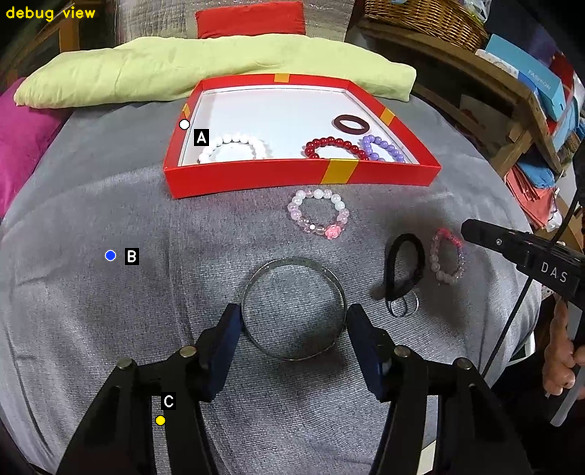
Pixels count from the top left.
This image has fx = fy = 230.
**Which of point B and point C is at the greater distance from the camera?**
point B

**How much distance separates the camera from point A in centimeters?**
19.2 centimeters

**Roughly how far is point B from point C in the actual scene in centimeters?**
11.8 centimeters

